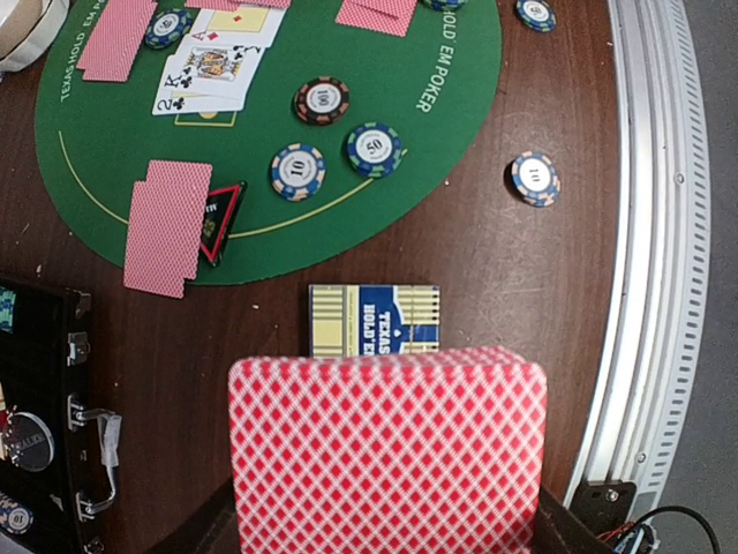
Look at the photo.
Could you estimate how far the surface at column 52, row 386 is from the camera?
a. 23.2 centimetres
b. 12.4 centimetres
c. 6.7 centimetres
a
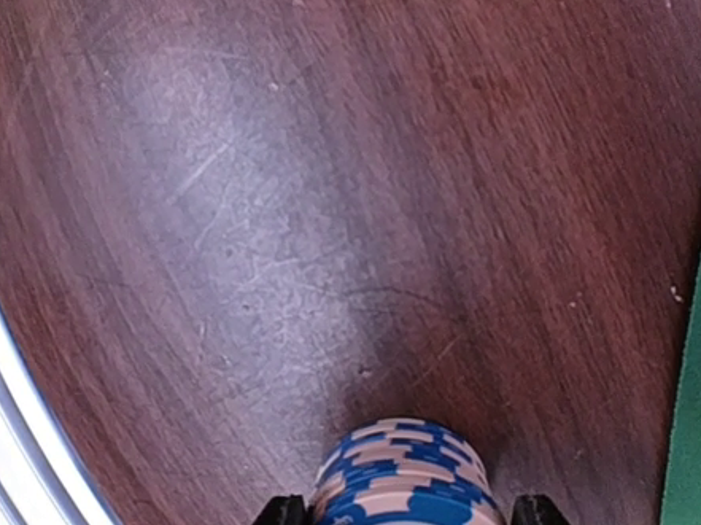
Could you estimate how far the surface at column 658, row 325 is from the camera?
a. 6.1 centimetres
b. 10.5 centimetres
b
